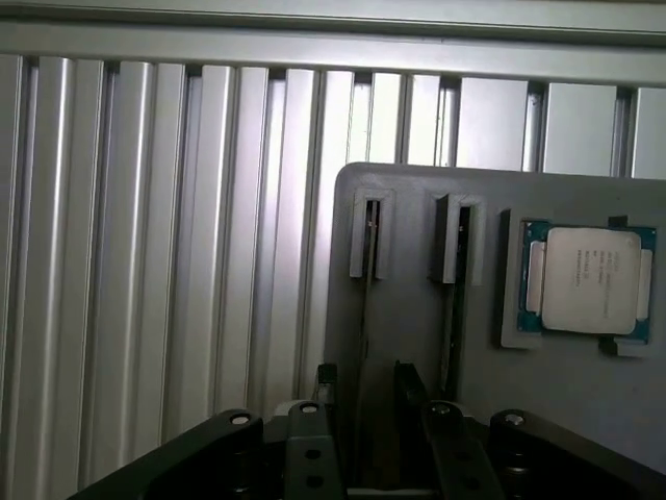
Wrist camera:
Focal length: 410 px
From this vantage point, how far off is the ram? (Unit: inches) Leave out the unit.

7.1

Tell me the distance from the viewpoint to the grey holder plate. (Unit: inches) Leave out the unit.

7.1

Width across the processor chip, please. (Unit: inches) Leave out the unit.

1.5

